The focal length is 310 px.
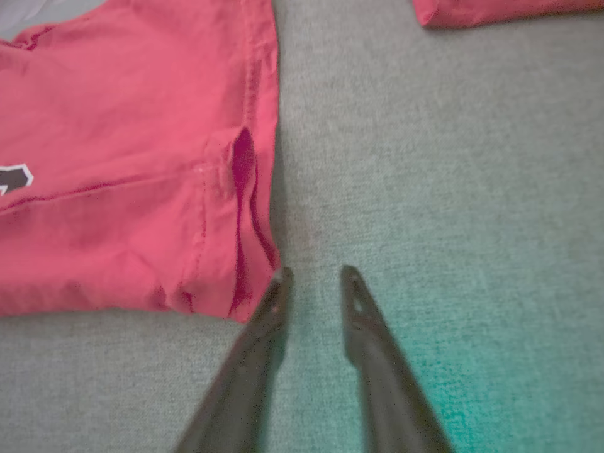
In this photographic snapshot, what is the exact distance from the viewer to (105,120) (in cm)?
17.5

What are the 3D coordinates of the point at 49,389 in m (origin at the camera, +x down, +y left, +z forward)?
(0.066, 0.102, 0.120)

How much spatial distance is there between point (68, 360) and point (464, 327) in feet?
0.497

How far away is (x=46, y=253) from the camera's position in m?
0.130

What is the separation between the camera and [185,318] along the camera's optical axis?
0.388ft

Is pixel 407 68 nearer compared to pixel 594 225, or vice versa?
pixel 594 225

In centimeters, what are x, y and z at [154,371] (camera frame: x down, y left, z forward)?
(5.4, 5.5, 11.3)

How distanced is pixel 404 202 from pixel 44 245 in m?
0.150

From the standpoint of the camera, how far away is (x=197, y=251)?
3.96 inches

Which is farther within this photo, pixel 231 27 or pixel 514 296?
pixel 231 27

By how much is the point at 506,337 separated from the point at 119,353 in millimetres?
139

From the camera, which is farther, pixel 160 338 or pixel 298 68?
pixel 298 68

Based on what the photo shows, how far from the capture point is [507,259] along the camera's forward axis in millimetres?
102

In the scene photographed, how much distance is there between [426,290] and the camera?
0.103 metres

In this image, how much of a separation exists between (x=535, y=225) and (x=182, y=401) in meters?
0.139

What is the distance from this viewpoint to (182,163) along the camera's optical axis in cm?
11.3

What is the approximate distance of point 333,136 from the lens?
0.137 m
